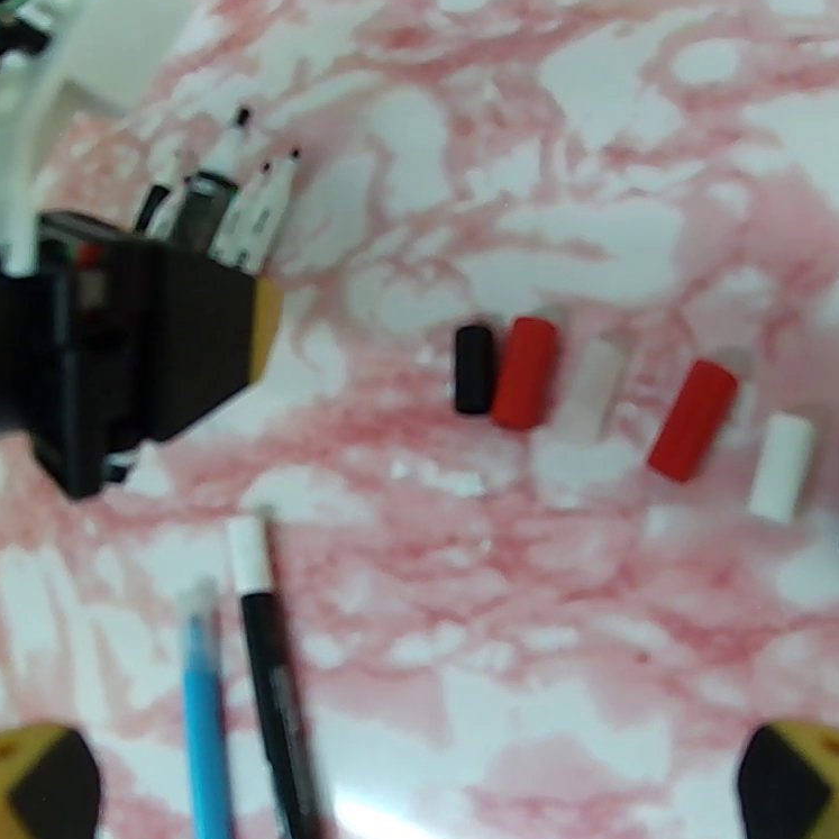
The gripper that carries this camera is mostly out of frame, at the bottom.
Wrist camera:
Is the black pen near (x=276, y=693) positioned less than 50 centimetres from the arm's fingertips? (yes/no)
yes
Tell me the sideways offset of the white cap near (x=791, y=441) relative to the end effector.
right: 11 centimetres
What's the camera's distance to the blue pen near (x=201, y=604)?
31 centimetres
lateral offset of the blue pen near (x=201, y=604) from the gripper fingers?
left: 10 centimetres
Tell me how far into the scene the white cap near (x=791, y=441) sits, measured from the camera.
20 centimetres
